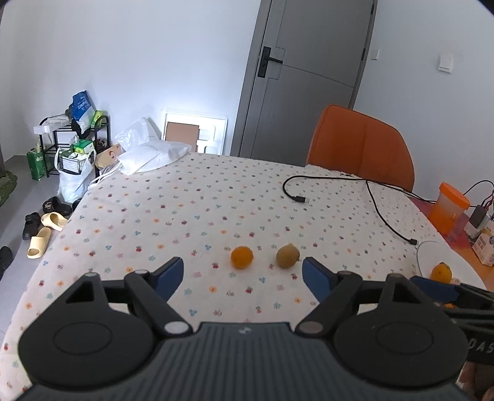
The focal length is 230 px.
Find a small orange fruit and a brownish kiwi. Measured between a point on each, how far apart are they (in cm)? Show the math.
Small orange fruit: pixel (241, 257), depth ≈ 24.3 cm
Brownish kiwi: pixel (288, 256), depth ≈ 25.4 cm
Difference in the image plane ≈ 5.2 cm
Depth difference = 25.4 − 24.3 = 1.1 cm
Straight-line distance = √(difference in the image plane² + depth difference²) = √(5.2² + 1.1²) = 5.3 cm
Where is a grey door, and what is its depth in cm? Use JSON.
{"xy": [309, 77], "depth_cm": 146.1}
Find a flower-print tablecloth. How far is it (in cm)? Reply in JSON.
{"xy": [191, 213], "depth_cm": 31.5}
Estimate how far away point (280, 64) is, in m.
1.397
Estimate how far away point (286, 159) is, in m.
1.820
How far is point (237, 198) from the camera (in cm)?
36.8
